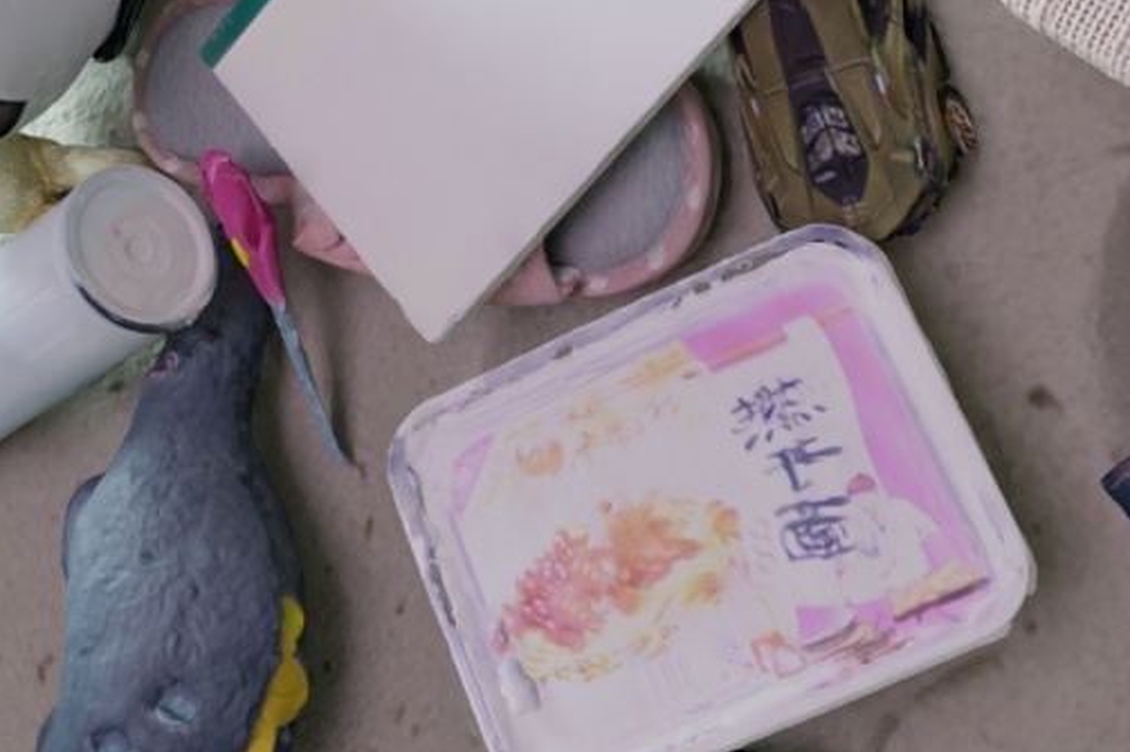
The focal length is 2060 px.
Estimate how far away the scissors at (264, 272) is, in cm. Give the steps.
Opposite edges: (202, 155), (346, 458)
Physical size across the line of sight: about 12.7 cm
Size in the image = sqrt((346 - 202)^2 + (458 - 155)^2) = 335 px
Depth = focal length * physical size / size in the image = 2060 * 12.7 / 335 = 78.1 cm
